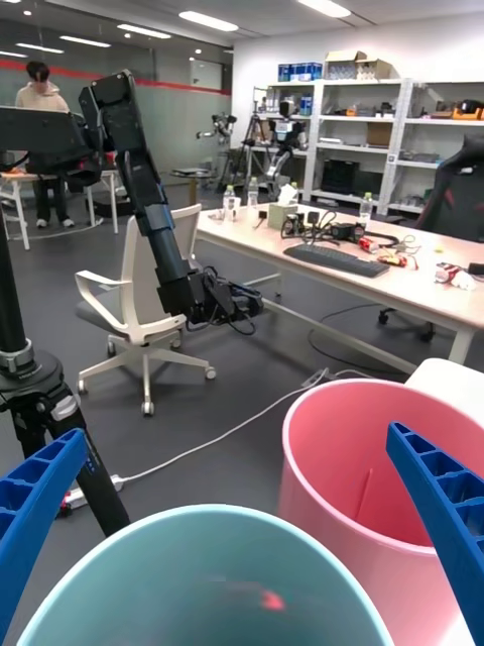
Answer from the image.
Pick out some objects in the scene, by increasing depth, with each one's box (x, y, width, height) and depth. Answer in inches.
1. light blue bin: [18, 505, 374, 141]; 9.5 in
2. pink bin: [279, 380, 205, 266]; 15.4 in
3. white power strip: [63, 474, 61, 36]; 54.1 in
4. black keyboard: [284, 244, 105, 34]; 65.9 in
5. white office chair: [76, 204, 140, 212]; 66.9 in
6. tissue box: [268, 204, 29, 27]; 85.0 in
7. clear plastic bottle: [358, 193, 15, 37]; 86.8 in
8. clear plastic bottle: [223, 185, 13, 35]; 87.3 in
9. clear plastic bottle: [247, 177, 12, 40]; 103.9 in
10. black office chair: [378, 136, 106, 206]; 107.5 in
11. white metal shelf: [405, 118, 79, 9]; 226.5 in
12. cardboard box: [356, 57, 37, 24]; 235.2 in
13. white metal shelf: [396, 159, 44, 11]; 239.7 in
14. white metal shelf: [323, 79, 79, 8]; 242.2 in
15. white metal shelf: [388, 203, 36, 11]; 245.5 in
16. cardboard box: [325, 50, 42, 30]; 247.5 in
17. cardboard box: [367, 122, 25, 25]; 247.8 in
18. white metal shelf: [317, 142, 72, 13]; 268.9 in

